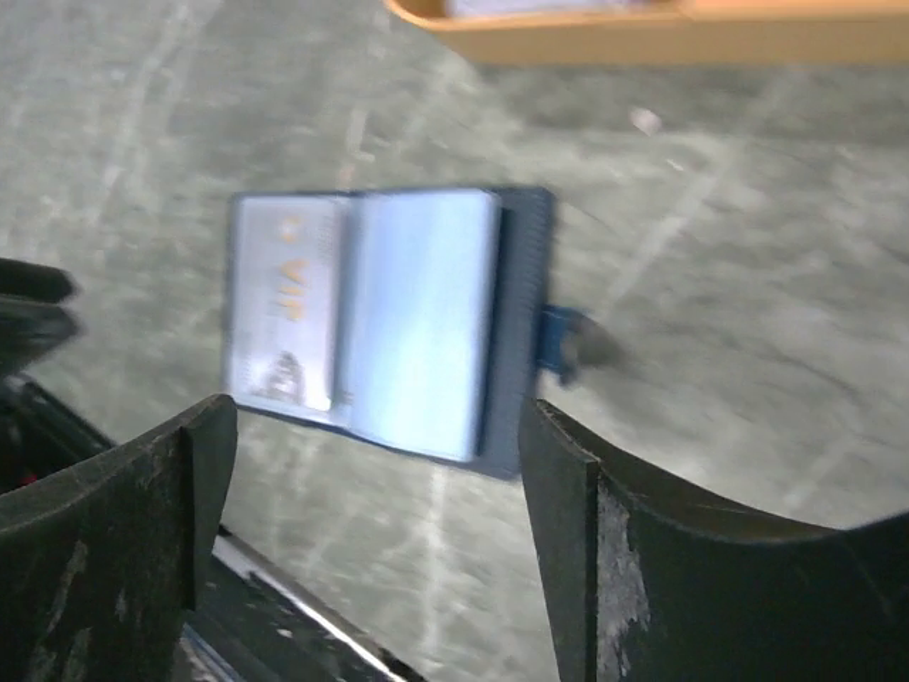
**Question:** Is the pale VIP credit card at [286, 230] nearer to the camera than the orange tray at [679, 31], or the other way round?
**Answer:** Going with the orange tray.

